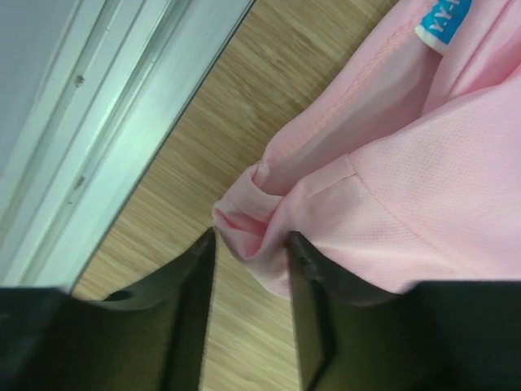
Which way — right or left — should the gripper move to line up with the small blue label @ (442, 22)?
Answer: right
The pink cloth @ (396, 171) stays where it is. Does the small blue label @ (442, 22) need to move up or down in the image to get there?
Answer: down
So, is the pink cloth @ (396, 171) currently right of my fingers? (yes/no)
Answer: Yes
